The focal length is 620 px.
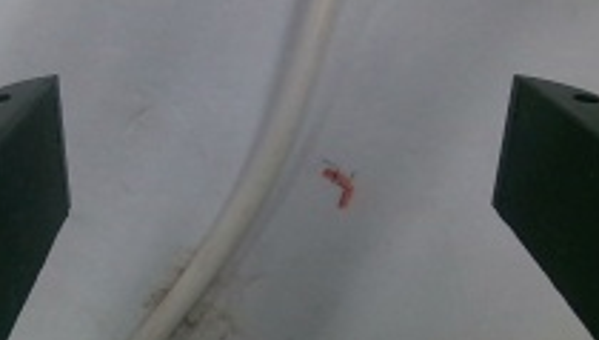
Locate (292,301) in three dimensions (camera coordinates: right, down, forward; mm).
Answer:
(-3, 35, 174)

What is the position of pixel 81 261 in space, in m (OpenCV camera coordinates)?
(-0.062, 0.026, 0.173)

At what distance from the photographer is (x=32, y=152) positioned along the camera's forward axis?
0.091m

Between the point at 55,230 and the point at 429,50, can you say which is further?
the point at 429,50

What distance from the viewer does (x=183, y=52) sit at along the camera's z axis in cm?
16.6

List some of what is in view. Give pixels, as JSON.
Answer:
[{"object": "cord", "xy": [272, 152]}]

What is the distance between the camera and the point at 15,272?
0.280 ft

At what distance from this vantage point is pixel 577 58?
167mm

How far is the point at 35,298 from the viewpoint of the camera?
174 mm

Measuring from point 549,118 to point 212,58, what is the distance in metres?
0.093

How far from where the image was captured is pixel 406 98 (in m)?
0.168

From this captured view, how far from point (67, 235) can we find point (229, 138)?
54 mm

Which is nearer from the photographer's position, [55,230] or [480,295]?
[55,230]

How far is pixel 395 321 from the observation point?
0.573 feet

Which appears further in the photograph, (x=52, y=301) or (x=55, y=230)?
(x=52, y=301)

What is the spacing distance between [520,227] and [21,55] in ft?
0.443

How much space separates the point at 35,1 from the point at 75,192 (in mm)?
55

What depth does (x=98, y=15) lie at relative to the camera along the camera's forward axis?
16.5 cm
